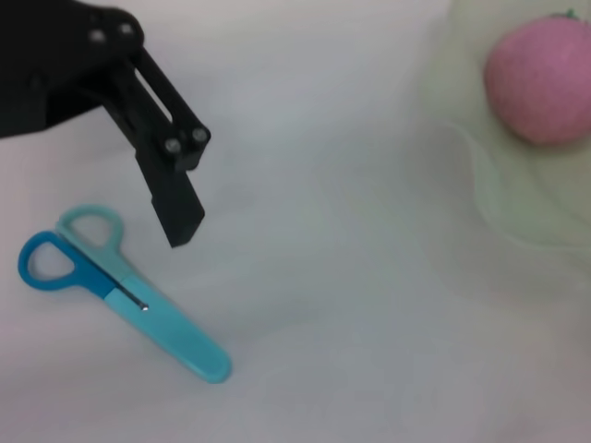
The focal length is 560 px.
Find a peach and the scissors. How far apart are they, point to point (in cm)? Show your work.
Peach: at (544, 85), depth ≈ 26.4 cm
Scissors: at (119, 298), depth ≈ 26.0 cm
Difference across the image ≈ 22.1 cm
Depth difference = 26.4 - 26.0 = 0.4 cm
Straight-line distance = √(difference across the image² + depth difference²) = √(22.1² + 0.4²) = 22.1 cm
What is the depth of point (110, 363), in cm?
25.0
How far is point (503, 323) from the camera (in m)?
0.251
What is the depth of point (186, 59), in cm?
35.3
